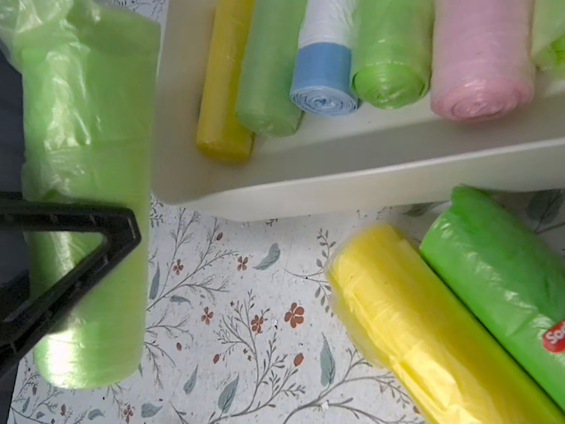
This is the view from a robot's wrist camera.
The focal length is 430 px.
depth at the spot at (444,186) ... 217 millimeters
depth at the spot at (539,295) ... 179 millimeters
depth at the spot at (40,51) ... 168 millimeters
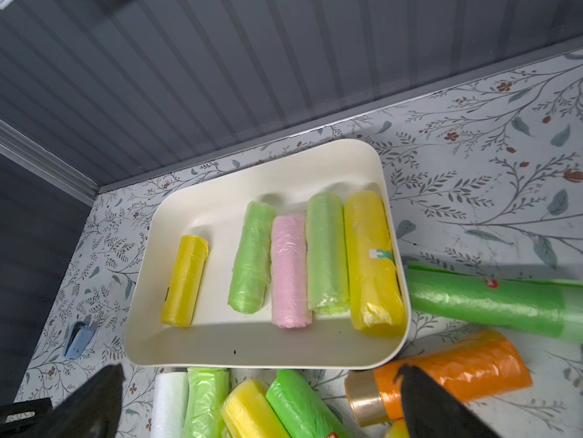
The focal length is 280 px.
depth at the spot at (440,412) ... 78 millimeters
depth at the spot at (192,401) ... 325 millimeters
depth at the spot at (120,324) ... 472 millimeters
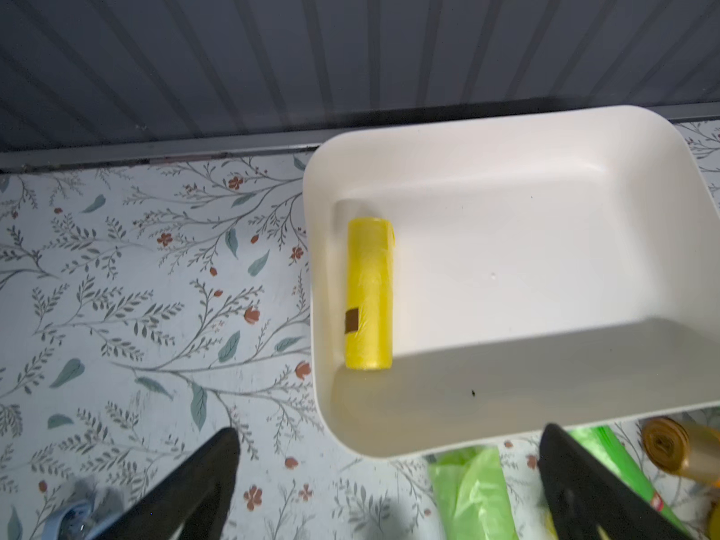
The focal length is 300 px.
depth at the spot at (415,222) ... 328 millimeters
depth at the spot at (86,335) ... 322 millimeters
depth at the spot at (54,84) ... 334 millimeters
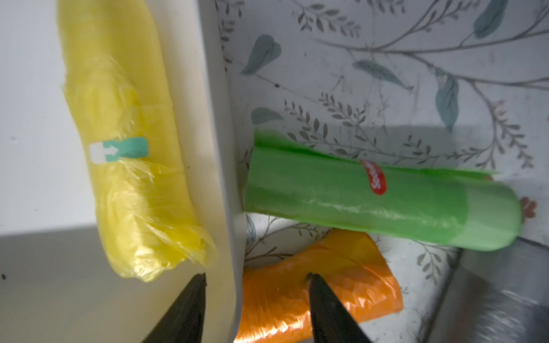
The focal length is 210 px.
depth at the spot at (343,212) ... 116 millimeters
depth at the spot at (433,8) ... 140 millimeters
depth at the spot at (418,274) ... 162 millimeters
